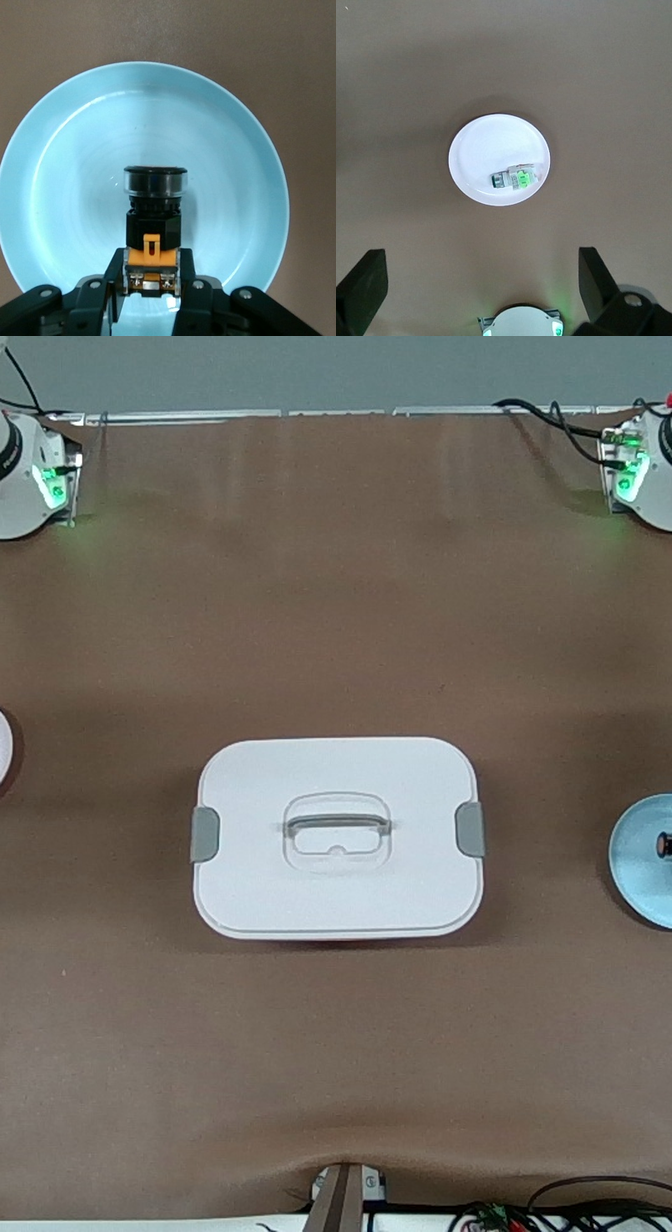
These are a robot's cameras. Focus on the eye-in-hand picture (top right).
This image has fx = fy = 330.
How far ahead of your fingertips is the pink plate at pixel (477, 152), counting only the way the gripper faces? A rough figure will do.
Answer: 43 cm
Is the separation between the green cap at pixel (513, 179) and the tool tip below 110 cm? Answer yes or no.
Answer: Yes
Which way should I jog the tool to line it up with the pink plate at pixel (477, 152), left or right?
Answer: Left
